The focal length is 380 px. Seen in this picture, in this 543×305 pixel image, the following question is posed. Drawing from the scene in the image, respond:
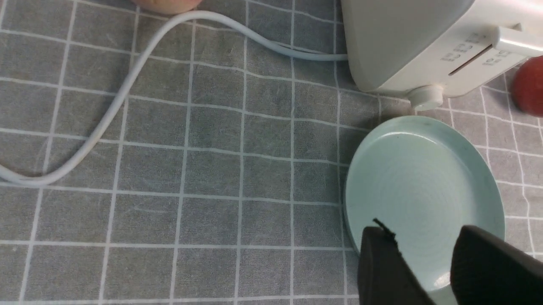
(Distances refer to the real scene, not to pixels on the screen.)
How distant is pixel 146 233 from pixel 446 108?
14.27 inches

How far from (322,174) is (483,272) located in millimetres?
261

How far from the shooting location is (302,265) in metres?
0.331

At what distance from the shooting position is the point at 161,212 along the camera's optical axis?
0.968ft

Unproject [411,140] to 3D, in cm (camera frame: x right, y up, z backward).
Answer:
(14.7, 1.8, -41.1)

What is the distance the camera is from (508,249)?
9.9cm

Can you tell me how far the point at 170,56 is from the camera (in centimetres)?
33.1

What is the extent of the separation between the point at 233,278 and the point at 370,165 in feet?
0.576

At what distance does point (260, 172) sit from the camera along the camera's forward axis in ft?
1.109

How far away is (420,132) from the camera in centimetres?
41.2

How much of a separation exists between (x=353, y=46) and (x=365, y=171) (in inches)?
4.84

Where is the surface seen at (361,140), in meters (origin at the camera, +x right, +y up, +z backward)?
(0.089, 0.018, -0.392)

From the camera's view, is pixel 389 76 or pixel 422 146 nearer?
pixel 389 76

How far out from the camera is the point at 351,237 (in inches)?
13.69

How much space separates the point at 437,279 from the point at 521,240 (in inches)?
5.94

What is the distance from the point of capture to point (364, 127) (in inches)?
15.60

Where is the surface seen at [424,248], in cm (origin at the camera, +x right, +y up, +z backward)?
(15.1, -9.2, -38.9)

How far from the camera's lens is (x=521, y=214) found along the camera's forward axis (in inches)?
18.39

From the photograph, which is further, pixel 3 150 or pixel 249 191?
pixel 249 191

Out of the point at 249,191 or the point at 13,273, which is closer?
the point at 13,273

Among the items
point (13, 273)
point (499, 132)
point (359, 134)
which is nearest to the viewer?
point (13, 273)

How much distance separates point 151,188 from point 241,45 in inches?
6.28

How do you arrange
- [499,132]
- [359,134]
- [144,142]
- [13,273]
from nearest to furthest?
[13,273]
[144,142]
[359,134]
[499,132]
